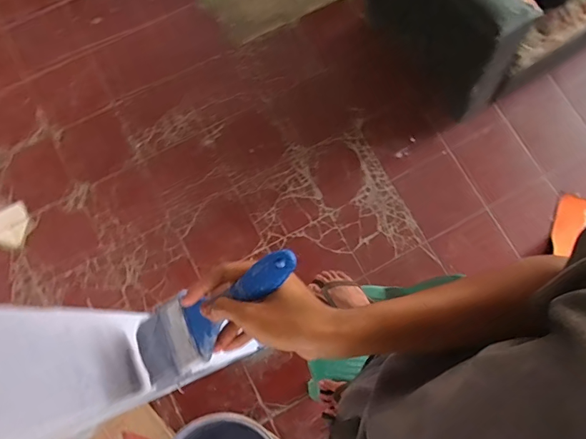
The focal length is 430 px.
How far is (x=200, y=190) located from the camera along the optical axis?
214.8 centimetres

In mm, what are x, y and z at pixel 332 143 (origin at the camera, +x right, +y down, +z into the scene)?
(201, -379, 2152)

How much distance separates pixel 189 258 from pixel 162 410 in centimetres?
67.6

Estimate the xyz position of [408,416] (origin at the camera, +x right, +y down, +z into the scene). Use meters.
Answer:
(0.084, 0.144, 0.307)

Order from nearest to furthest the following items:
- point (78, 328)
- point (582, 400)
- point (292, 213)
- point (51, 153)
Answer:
point (582, 400)
point (78, 328)
point (292, 213)
point (51, 153)

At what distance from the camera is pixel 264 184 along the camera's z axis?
206.6 cm

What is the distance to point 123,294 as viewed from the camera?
203.7cm

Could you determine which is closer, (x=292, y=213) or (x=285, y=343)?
(x=285, y=343)

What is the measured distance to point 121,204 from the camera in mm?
2101

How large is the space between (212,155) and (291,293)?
188.5 cm

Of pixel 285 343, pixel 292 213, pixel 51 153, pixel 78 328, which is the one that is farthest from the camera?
pixel 51 153

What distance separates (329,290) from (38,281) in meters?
1.45

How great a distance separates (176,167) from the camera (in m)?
2.17

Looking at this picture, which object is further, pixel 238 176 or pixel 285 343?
pixel 238 176

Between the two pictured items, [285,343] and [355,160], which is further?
[355,160]

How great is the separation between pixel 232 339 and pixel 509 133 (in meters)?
2.01

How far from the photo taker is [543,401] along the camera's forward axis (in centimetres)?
20.1

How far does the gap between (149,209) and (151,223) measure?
0.239 ft

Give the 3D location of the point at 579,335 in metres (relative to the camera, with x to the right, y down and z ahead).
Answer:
(0.148, 0.059, 0.212)

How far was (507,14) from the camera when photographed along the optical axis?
59.04 inches

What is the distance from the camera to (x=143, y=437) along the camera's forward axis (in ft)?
6.06

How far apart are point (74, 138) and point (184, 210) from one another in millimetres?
705

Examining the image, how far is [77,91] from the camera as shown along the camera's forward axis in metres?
2.33
